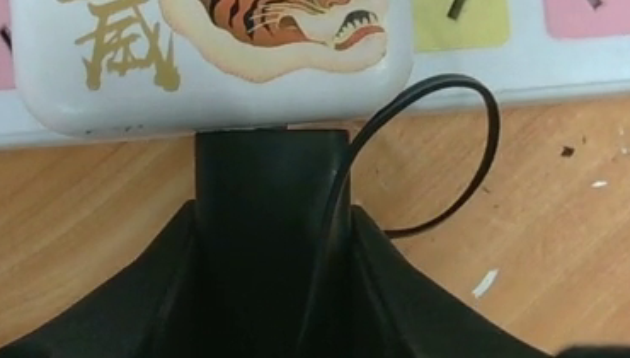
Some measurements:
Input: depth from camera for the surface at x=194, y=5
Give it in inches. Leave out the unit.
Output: 3.8
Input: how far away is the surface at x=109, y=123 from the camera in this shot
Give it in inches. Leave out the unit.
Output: 4.0
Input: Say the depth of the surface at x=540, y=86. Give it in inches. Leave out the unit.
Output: 6.2
